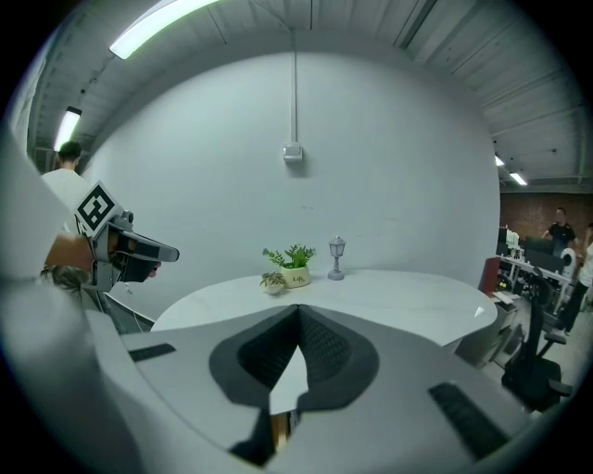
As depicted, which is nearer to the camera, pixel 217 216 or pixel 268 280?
pixel 268 280

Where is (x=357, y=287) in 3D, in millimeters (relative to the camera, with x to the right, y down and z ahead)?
(235, 208, 531)

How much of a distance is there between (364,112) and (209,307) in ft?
3.804

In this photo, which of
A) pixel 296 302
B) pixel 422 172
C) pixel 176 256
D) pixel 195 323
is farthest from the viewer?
pixel 422 172

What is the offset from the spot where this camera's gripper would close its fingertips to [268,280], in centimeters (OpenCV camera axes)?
(-10.1, 10.0, 35.9)

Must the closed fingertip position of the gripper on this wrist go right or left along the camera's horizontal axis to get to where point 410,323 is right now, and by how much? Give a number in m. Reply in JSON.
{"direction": "right", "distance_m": 0.316}

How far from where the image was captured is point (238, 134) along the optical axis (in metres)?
0.631

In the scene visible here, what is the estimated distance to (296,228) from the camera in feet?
2.273

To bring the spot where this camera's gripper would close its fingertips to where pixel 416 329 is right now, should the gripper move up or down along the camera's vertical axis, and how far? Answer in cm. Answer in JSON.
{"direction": "down", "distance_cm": 19.4}

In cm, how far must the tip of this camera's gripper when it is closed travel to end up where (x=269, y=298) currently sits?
41.3

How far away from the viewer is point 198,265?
74.5cm

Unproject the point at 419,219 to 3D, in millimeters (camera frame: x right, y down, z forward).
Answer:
(691, -97, 663)

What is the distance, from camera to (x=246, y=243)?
2.337 ft

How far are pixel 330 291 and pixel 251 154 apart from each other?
0.751 m

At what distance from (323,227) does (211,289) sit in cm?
58.3

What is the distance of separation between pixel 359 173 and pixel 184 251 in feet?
3.650

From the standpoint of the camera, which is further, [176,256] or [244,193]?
[244,193]

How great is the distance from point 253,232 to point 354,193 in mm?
552

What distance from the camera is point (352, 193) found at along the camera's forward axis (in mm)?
660

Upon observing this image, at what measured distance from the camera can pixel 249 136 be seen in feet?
2.073

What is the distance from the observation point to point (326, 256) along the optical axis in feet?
2.323

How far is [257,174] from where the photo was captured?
2.169ft

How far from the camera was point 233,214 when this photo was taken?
69.3cm

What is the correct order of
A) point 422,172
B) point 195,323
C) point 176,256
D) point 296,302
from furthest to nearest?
point 422,172 > point 296,302 > point 195,323 > point 176,256

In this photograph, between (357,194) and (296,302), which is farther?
(357,194)

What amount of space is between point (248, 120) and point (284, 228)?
2.092 ft

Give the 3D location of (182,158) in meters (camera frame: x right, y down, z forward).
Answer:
(-0.734, -0.488, 0.656)
